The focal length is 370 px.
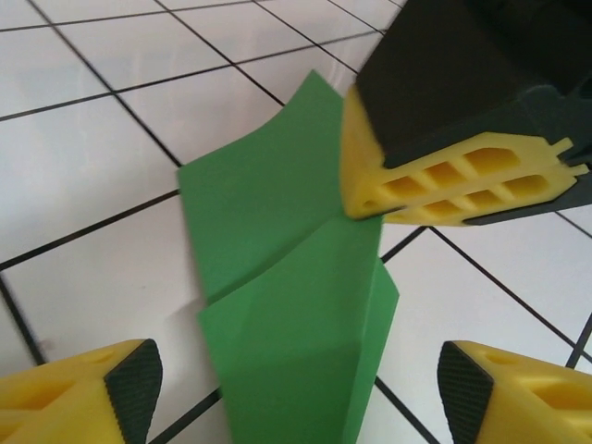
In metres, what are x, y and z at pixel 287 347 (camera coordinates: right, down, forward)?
(-0.002, 0.040, 0.119)

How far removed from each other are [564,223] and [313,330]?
0.768 feet

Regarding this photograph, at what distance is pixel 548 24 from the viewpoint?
7.1 centimetres

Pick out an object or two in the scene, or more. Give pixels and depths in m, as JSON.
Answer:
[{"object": "paper", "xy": [288, 306], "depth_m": 0.125}]

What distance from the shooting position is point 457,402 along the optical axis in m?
0.084

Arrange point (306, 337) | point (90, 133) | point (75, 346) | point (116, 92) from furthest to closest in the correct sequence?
point (116, 92), point (90, 133), point (75, 346), point (306, 337)

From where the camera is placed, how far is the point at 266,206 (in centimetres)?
19.6

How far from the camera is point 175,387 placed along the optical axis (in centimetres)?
14.0

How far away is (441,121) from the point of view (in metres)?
0.078

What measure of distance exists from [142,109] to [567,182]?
0.770ft

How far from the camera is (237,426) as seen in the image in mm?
128

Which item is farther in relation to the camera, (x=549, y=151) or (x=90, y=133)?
(x=90, y=133)

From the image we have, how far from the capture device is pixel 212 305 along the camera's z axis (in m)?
0.152

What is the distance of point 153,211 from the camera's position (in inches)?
7.47

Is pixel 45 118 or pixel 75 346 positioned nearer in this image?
pixel 75 346

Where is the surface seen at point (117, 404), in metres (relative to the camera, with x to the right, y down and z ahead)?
(-0.036, 0.037, 0.074)

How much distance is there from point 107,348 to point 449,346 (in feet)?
0.266

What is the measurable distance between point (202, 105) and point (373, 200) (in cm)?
18.7
